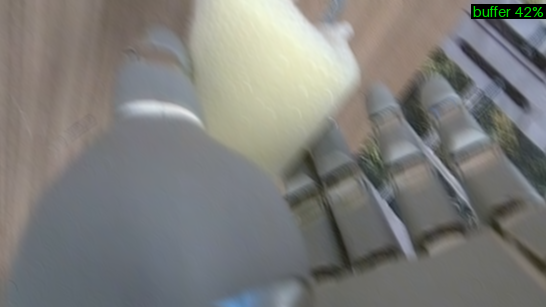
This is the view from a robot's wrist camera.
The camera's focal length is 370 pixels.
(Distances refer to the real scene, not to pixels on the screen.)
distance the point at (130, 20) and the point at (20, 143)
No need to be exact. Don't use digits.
one hundred eight millimetres
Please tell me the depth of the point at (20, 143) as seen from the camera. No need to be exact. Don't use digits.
two hundred seventy millimetres
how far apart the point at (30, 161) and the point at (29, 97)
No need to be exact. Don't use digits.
fifty-four millimetres
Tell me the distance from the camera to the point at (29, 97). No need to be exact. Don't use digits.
two hundred forty-nine millimetres
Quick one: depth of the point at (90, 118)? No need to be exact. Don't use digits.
two hundred eighty-four millimetres
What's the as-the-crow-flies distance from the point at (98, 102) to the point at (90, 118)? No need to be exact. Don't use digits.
fourteen millimetres
